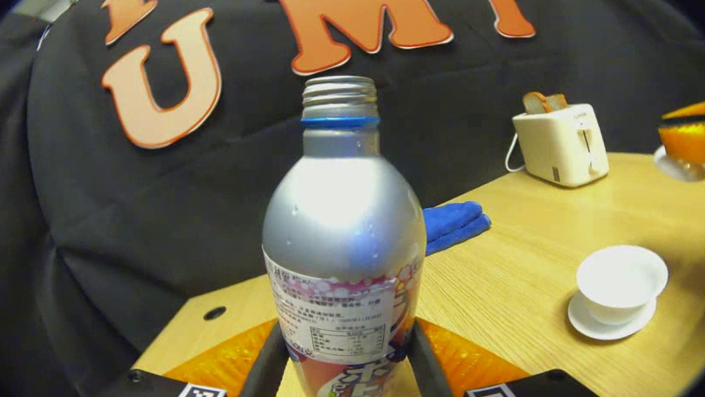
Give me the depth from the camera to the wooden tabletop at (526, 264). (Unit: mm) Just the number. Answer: 286
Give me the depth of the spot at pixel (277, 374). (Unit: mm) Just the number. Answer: 100
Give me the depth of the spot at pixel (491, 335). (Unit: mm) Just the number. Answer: 202
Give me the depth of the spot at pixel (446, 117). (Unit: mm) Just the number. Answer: 552
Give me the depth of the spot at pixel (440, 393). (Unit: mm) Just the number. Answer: 71
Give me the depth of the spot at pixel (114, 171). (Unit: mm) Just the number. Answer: 445
